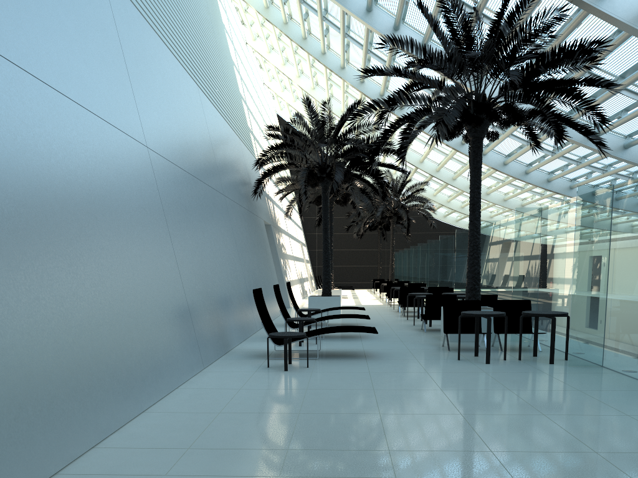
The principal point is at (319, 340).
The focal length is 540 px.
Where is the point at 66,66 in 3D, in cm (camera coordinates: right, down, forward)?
(-262, -284, 563)

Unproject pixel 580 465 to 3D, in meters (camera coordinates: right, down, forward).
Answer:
(1.94, 0.94, 4.03)

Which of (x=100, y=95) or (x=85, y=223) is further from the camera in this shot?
(x=100, y=95)

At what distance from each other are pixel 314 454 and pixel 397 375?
3.42 meters

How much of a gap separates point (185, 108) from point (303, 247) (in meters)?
26.0

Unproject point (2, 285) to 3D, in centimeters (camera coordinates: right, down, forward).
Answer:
(-221, -38, 379)

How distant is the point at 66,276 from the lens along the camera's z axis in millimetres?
4688

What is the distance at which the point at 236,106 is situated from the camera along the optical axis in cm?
1843

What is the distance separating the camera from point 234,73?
20.0m

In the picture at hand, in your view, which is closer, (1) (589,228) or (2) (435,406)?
(2) (435,406)

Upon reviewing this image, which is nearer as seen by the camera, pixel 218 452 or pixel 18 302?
pixel 18 302

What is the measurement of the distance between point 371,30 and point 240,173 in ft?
21.6

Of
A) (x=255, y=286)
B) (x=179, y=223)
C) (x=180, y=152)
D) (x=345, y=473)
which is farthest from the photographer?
(x=255, y=286)

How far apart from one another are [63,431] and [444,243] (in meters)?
16.7

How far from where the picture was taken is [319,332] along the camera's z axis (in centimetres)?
906

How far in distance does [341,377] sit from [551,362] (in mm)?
3401

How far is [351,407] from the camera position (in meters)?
5.79

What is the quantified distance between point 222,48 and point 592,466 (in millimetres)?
18456

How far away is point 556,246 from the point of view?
986 cm

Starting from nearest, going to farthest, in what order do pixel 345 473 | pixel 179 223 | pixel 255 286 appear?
pixel 345 473 → pixel 179 223 → pixel 255 286

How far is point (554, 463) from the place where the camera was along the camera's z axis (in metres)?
4.09

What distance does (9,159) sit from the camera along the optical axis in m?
4.21

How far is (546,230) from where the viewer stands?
10.4m
